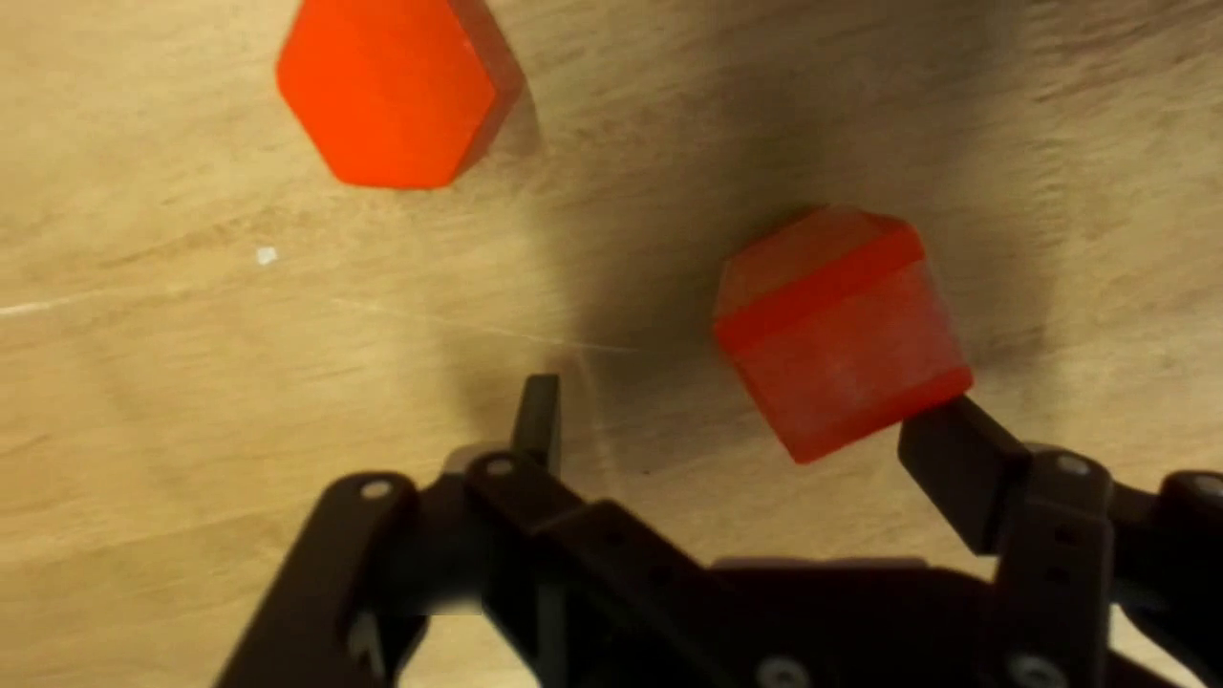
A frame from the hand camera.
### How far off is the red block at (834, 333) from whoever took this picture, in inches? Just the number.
5.2

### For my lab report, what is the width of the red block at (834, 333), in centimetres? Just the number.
3.8

